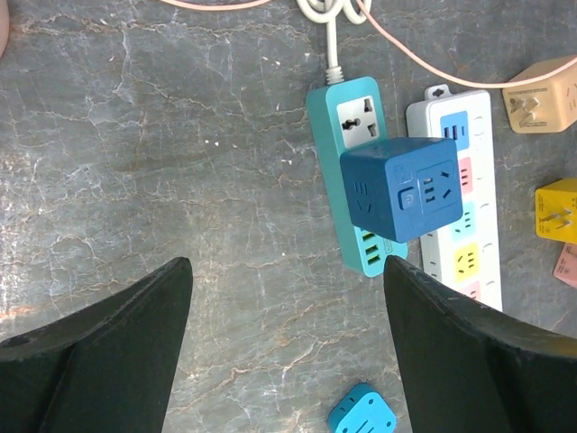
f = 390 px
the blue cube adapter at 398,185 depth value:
9.8 in
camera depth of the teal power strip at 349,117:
11.6 in
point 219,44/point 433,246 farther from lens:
point 433,246
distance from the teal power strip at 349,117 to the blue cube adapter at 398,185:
3.0 in
